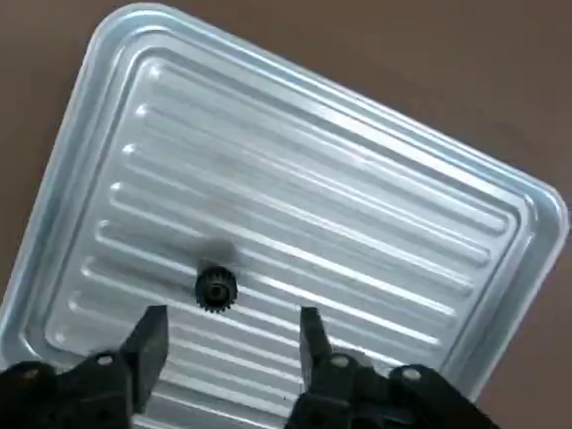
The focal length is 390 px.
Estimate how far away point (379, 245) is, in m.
0.21
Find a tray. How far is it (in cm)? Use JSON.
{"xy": [133, 44], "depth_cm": 17.1}
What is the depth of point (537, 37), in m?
0.20
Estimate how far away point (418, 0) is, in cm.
18.7
